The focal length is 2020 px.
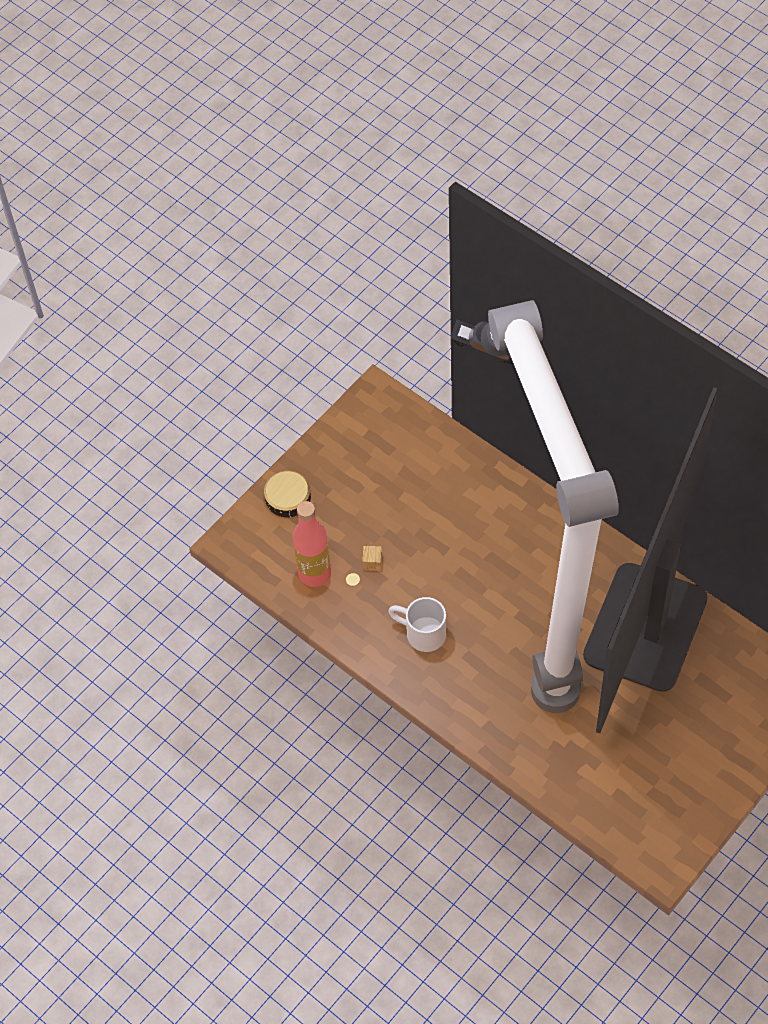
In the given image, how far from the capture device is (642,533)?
4204 millimetres

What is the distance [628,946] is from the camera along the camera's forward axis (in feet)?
13.293

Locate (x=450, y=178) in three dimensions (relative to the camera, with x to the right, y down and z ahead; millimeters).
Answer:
(166, -831, 5044)

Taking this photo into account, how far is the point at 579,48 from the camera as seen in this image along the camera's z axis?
5242 millimetres

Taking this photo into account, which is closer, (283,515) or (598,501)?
(598,501)

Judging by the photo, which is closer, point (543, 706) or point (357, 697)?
point (543, 706)

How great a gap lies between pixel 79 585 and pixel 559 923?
130.0 centimetres

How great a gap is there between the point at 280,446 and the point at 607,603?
4.187 feet

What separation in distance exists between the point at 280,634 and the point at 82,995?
881 millimetres

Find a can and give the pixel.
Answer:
(286,493)

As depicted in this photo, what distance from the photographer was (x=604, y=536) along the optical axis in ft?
12.102

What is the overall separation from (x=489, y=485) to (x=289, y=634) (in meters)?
0.848

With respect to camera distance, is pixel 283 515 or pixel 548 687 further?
pixel 283 515

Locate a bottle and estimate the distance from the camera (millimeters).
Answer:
(311, 547), 3536 millimeters

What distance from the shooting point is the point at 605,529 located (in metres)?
3.696

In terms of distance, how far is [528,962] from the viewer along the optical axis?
159.17 inches

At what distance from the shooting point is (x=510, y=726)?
3.508 metres

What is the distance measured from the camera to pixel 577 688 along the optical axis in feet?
11.487

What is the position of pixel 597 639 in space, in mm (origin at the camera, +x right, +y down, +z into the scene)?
(377, 225, 3575)
